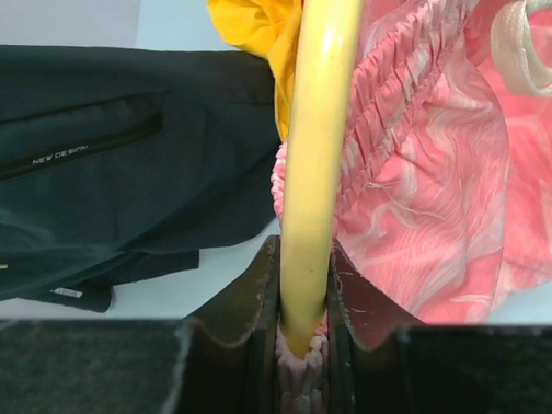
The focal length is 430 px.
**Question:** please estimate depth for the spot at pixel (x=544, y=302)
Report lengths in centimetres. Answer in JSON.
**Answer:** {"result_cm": 37.2}

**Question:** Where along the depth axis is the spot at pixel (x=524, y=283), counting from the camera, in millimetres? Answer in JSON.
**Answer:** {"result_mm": 284}

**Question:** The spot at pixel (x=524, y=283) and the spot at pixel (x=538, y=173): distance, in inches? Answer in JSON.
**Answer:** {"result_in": 3.2}

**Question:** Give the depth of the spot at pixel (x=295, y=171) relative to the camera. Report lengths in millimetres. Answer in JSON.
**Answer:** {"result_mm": 86}

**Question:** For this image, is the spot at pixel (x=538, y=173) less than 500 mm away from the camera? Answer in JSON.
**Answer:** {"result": true}

